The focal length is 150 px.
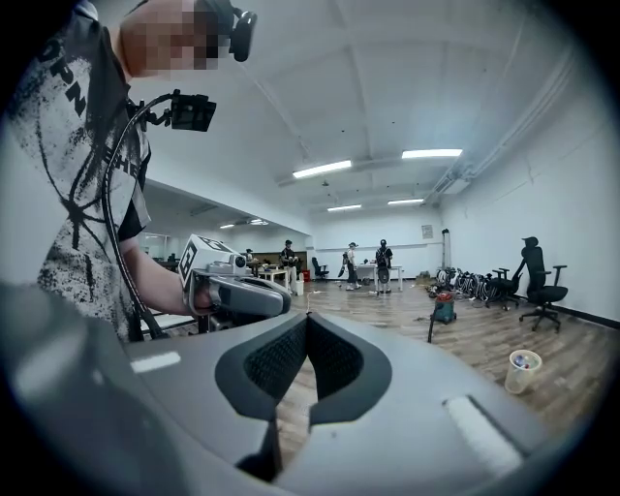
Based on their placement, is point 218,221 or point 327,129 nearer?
point 327,129

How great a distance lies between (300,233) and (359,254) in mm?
2436

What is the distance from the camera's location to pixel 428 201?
4171 millimetres

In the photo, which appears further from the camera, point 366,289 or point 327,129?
point 366,289

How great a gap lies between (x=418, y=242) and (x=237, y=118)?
6.401m

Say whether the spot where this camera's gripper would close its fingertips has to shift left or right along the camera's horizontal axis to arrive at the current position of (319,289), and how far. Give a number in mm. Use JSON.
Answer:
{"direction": "right", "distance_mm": 338}

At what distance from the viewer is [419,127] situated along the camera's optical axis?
200.8cm

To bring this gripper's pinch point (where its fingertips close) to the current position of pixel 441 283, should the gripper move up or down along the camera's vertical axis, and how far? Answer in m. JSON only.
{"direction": "down", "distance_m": 1.056}

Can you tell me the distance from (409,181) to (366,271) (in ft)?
11.211

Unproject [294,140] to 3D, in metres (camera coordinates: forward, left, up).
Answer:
(2.683, 0.284, 2.137)

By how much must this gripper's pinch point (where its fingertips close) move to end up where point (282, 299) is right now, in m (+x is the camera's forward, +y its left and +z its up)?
(0.047, 0.022, -0.008)

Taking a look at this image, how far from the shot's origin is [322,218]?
19.749 ft

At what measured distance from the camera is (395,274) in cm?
501.4

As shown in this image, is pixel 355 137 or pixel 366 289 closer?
pixel 355 137

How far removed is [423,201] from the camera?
4299 millimetres

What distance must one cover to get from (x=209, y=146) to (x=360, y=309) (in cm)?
422.9

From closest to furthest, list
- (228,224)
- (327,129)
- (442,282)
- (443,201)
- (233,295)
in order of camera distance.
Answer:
(233,295), (327,129), (442,282), (443,201), (228,224)

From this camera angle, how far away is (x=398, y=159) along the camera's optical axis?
2875mm

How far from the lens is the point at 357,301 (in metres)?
3.066

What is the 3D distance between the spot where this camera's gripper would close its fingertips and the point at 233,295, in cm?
9.7

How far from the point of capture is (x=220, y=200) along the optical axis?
96.54 inches

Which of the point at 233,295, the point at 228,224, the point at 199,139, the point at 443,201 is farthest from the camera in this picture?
the point at 228,224

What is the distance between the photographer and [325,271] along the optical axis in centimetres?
584.6

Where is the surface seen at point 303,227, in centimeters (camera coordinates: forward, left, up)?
(538.7, 18.6, 61.8)

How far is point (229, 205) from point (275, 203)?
1.543 meters

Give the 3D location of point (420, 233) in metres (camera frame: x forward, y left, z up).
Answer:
(4.694, -4.171, 0.370)

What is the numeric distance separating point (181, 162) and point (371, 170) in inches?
155.69
